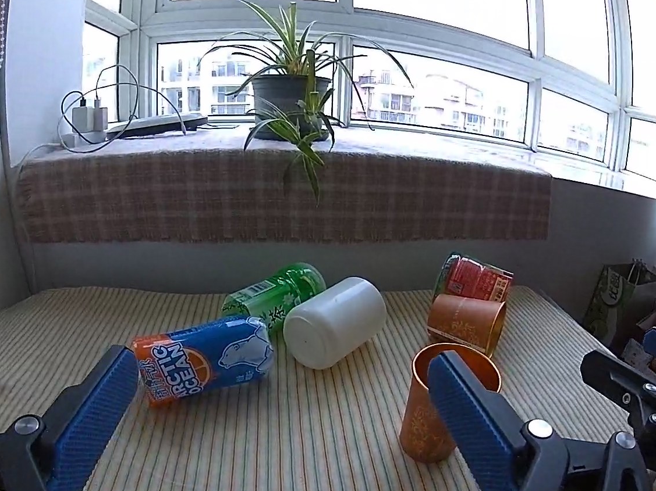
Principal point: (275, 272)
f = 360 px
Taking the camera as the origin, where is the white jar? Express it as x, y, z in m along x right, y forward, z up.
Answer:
(0.062, 0.342, -0.062)
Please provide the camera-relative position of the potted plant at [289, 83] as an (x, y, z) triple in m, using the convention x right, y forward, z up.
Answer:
(0.015, 0.530, 0.271)
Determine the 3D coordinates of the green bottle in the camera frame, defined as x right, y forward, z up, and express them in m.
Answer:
(-0.010, 0.388, -0.049)
